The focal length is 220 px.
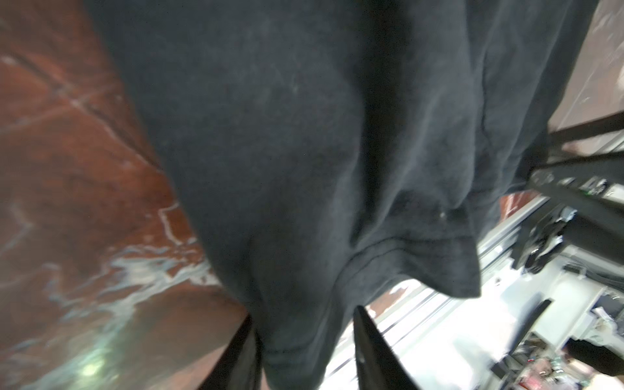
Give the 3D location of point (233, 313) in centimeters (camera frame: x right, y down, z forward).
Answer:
(-3.2, 4.6, 9.0)

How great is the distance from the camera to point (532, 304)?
1.592 feet

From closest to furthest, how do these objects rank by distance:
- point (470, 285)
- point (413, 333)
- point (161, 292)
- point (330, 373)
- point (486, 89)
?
point (161, 292) → point (486, 89) → point (470, 285) → point (330, 373) → point (413, 333)

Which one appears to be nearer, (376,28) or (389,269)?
(376,28)

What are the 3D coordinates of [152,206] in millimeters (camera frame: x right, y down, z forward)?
(-45, 3, 61)

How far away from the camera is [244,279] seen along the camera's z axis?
80 millimetres

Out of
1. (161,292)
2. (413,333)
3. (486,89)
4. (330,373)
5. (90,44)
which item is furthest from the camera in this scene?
(413,333)

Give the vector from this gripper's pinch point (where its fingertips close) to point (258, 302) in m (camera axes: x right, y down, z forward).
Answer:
(-0.019, -0.012, -0.010)

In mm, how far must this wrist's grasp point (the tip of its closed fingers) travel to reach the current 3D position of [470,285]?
90

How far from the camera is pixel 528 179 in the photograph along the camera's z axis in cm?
14.3

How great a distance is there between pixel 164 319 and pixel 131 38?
0.08 m

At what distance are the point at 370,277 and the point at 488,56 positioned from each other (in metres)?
0.10

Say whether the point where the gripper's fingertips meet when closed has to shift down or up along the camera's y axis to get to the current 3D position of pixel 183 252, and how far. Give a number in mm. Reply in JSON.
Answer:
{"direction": "up", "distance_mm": 33}

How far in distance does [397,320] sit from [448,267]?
0.257ft

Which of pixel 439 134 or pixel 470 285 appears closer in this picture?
pixel 439 134

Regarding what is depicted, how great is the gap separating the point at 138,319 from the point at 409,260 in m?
0.12

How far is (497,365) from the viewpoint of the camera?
52.0cm

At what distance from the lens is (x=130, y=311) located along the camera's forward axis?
69mm

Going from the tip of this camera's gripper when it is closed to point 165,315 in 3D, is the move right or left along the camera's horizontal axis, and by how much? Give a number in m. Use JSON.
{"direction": "left", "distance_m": 0.050}

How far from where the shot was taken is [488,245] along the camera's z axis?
0.686ft

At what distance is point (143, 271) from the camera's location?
0.07 metres

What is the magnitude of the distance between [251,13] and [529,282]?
53.0 cm

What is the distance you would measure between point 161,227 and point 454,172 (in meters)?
0.11

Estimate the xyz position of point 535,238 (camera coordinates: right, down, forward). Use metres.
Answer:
(0.254, 0.046, 0.246)

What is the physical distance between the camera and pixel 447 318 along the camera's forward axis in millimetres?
227

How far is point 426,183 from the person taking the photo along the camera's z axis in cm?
9.7
